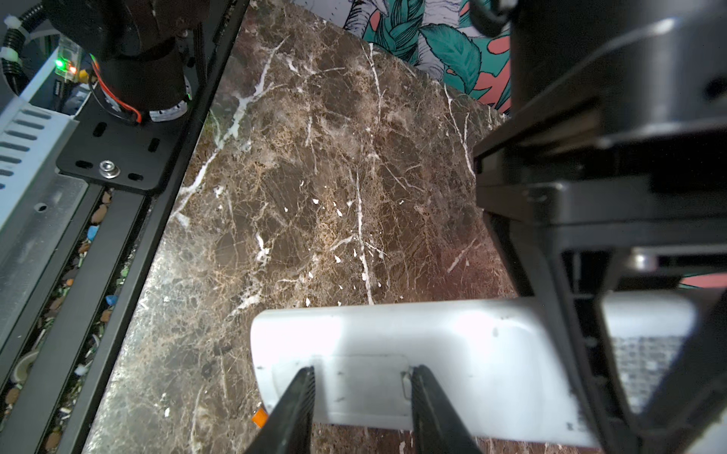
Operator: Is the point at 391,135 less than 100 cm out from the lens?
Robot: Yep
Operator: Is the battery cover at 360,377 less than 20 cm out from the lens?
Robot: Yep
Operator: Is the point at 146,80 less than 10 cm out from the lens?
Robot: Nope
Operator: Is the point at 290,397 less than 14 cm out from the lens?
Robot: Yep
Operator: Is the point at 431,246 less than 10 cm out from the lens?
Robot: Nope
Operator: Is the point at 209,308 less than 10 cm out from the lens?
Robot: Nope
